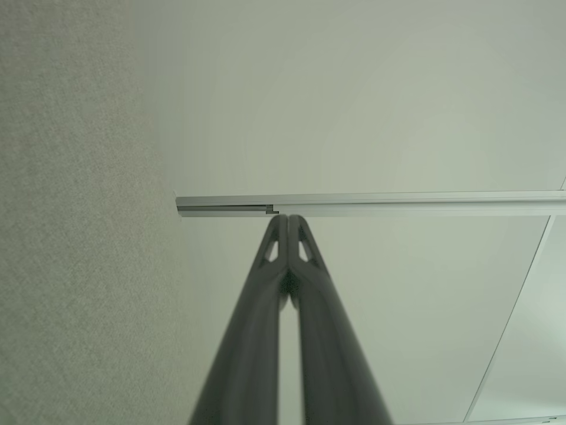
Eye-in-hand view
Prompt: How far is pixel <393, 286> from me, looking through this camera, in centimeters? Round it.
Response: 87 centimeters

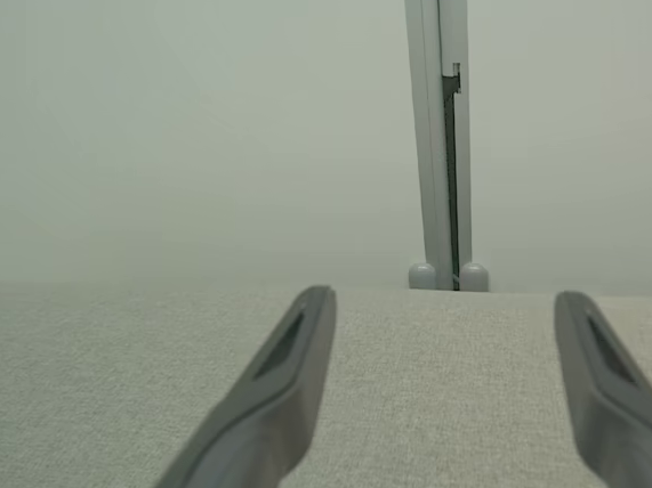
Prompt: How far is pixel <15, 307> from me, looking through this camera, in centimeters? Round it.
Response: 54 centimeters

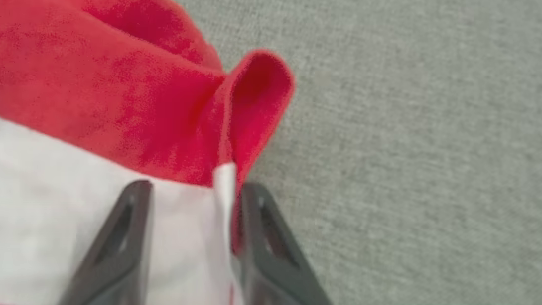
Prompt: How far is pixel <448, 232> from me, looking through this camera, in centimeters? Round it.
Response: 12 centimeters

